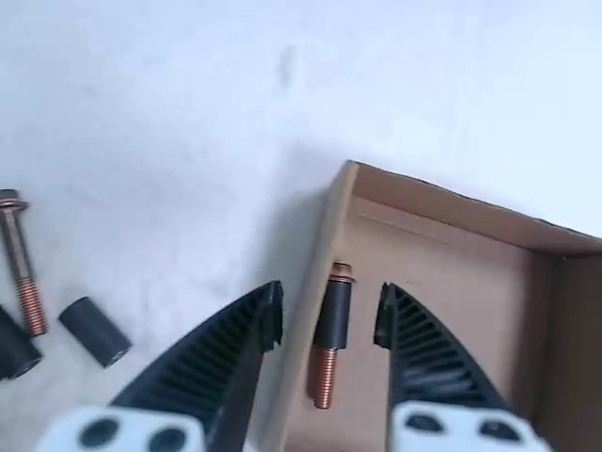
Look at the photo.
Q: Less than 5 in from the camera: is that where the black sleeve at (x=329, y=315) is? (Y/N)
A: N
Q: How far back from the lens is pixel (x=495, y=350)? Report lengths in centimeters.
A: ~24.6 cm
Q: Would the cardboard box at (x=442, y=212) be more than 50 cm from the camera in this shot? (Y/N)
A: N
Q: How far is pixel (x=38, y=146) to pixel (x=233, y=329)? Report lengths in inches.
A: ~7.3 in
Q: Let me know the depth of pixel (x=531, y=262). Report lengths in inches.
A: ~10.1 in
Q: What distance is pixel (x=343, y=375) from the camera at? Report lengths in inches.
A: ~9.1 in
